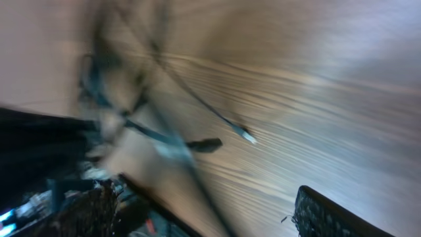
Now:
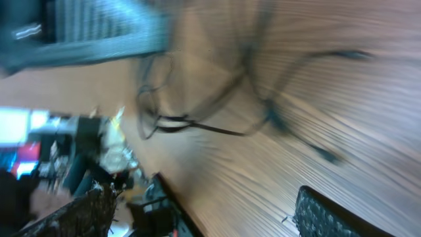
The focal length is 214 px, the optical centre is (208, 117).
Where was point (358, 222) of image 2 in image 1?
on the gripper
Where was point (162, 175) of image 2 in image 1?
[126, 174]
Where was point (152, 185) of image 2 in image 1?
[119, 185]
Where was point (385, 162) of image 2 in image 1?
[280, 93]
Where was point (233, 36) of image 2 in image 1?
[134, 16]
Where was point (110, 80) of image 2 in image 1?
[47, 99]
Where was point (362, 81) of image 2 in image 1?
[243, 24]
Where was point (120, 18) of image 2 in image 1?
out of view
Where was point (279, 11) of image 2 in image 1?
out of view
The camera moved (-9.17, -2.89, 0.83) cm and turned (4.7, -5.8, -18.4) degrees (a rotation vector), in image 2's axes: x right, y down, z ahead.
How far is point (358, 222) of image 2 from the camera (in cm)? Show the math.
Same point in image 1: it moves with the camera, so can't triangulate
Estimated depth ≈ 6.2 cm
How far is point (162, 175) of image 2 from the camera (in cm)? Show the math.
Same point in image 1: (126, 174)
Lens distortion: small
Corrected for the turn = (126, 174) rotated by (-4.7, 5.8, 18.4) degrees = (132, 165)
Parallax in x = 132 − 162 = -30 px
Pixels from centre = 132 − 208 = -76 px
Depth = (focal length × move right − pixels from centre × move ahead) ÷ parallax = (214 × (-9.17) − (-76) × 0.83) ÷ (-30) = (-1962.38 − (-63.08)) ÷ (-30) = -1899.3 ÷ (-30) = 63.3 cm
